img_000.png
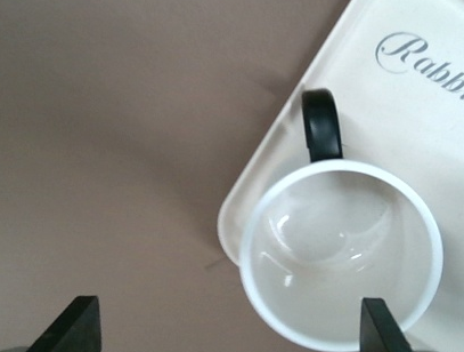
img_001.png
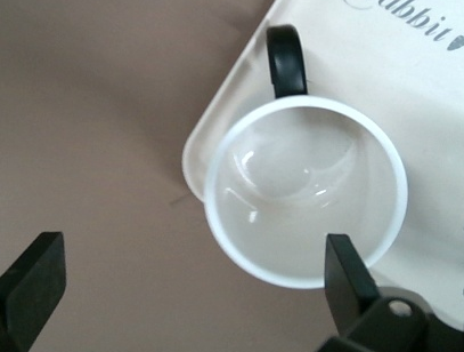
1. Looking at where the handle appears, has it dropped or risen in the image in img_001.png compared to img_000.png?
risen
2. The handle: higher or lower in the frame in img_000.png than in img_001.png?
lower
